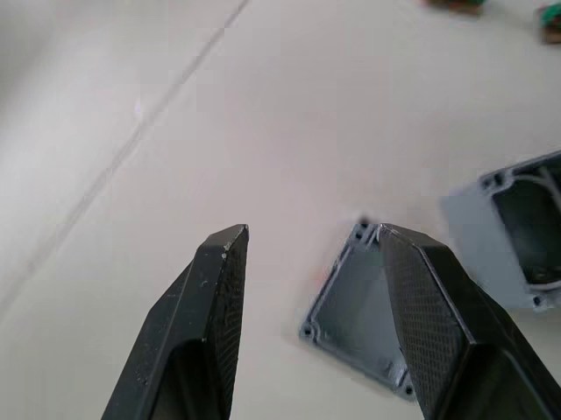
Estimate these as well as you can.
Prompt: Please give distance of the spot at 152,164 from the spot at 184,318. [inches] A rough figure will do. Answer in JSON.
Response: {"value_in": 7}

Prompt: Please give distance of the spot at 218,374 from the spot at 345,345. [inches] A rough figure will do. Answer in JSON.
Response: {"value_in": 5}

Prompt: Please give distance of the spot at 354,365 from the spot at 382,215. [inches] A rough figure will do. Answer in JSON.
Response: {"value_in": 3}

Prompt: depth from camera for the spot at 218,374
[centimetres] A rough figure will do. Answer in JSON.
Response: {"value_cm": 6}

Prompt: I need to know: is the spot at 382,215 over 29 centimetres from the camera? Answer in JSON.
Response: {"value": false}

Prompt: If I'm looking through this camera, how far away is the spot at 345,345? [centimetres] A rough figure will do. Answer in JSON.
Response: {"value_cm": 18}

